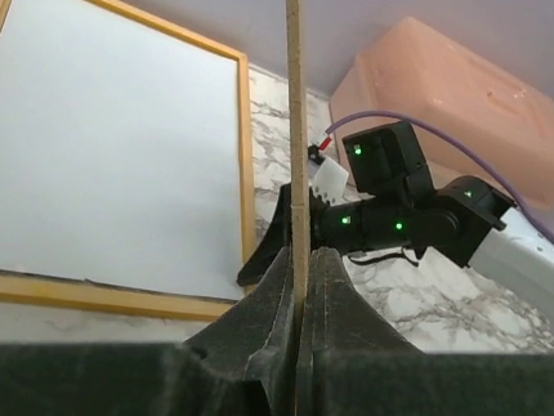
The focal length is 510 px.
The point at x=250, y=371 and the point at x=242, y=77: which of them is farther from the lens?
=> the point at x=242, y=77
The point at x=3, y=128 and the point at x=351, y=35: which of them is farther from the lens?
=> the point at x=351, y=35
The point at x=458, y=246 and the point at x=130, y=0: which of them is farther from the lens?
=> the point at x=130, y=0
